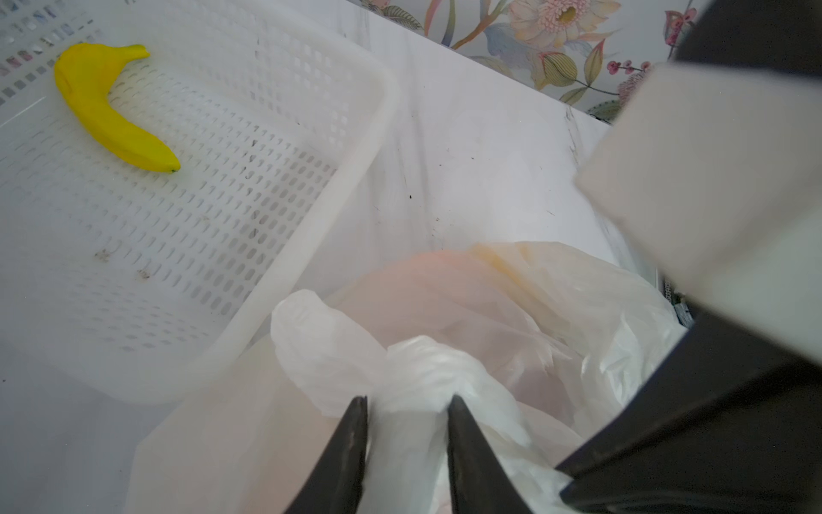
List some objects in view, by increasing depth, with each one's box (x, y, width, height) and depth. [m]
1. white plastic basket: [0, 0, 398, 403], 0.237 m
2. yellow banana: [54, 43, 126, 130], 0.258 m

